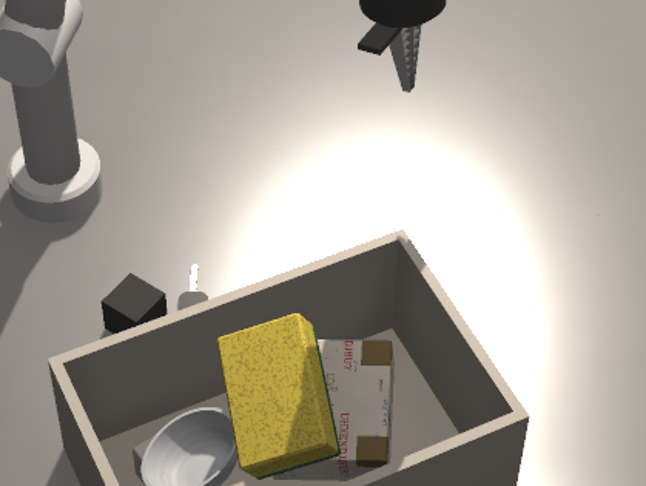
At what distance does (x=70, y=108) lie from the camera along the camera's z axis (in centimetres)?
143.8

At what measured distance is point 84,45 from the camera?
1654 millimetres

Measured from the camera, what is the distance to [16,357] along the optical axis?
1.410 m

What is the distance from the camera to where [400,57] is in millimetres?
1281

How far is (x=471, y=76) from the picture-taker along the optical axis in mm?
1633

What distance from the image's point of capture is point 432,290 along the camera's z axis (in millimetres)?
1308

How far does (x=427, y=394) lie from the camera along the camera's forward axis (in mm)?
1387

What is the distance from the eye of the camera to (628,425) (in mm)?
1373
